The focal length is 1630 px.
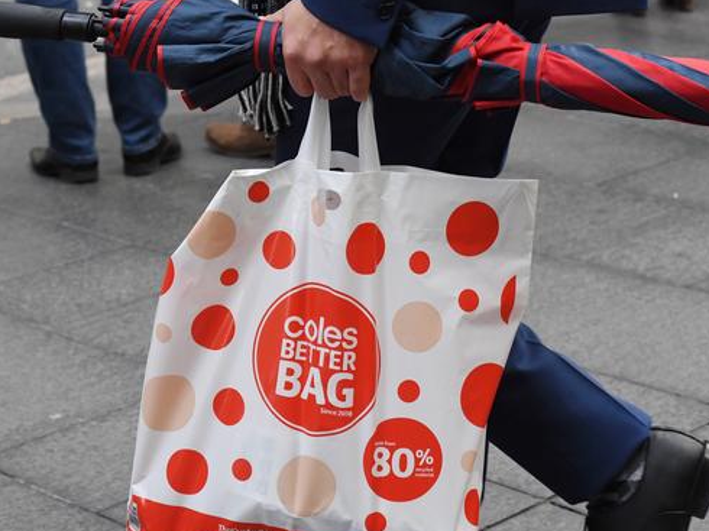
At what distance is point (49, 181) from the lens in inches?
236

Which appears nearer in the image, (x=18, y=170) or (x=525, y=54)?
(x=525, y=54)

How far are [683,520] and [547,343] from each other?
1.60m

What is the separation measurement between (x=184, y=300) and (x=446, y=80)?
0.55 m

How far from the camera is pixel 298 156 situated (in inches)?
103

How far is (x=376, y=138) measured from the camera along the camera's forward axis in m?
2.72

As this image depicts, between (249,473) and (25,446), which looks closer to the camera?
(249,473)

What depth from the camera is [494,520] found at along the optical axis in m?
3.48

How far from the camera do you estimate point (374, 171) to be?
8.40ft

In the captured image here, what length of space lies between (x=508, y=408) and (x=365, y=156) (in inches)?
22.1

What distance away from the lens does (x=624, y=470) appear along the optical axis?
9.43 ft

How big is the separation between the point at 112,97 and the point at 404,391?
145 inches

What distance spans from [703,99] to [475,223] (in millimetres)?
397

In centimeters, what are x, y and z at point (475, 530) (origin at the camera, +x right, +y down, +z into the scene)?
(19, 42, 261)

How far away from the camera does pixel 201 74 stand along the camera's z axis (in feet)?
8.74

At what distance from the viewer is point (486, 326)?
8.48 feet

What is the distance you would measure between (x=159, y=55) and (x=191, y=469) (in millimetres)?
679

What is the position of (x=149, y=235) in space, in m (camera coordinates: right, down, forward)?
(-0.68, -0.10, 5.42)

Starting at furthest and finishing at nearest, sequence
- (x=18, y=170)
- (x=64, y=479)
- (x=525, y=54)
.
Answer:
(x=18, y=170), (x=64, y=479), (x=525, y=54)

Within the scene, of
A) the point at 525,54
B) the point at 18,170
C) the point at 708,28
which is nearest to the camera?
the point at 525,54

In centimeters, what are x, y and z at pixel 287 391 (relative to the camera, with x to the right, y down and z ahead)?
(-11, 20, 260)

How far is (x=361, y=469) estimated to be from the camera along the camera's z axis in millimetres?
2577
